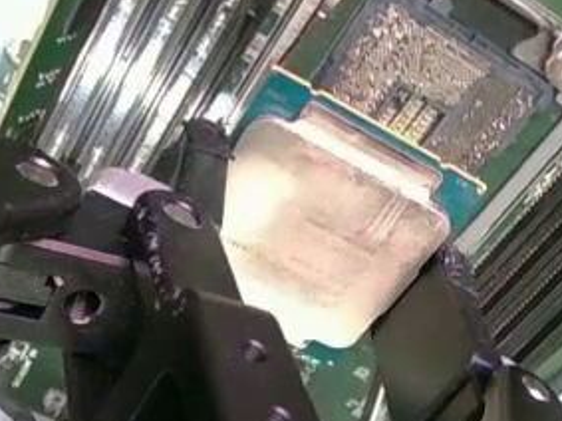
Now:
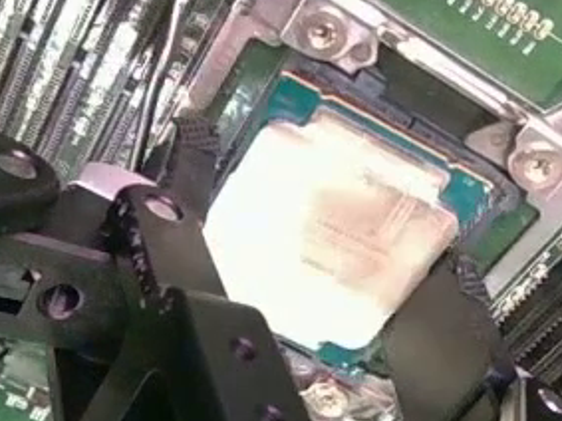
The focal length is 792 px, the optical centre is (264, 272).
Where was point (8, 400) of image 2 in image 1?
hidden
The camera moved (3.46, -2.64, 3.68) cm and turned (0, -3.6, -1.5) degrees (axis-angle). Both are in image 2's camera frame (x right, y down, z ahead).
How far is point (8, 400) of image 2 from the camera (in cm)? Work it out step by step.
In image 1: hidden, so can't triangulate
Depth ≈ 19.6 cm
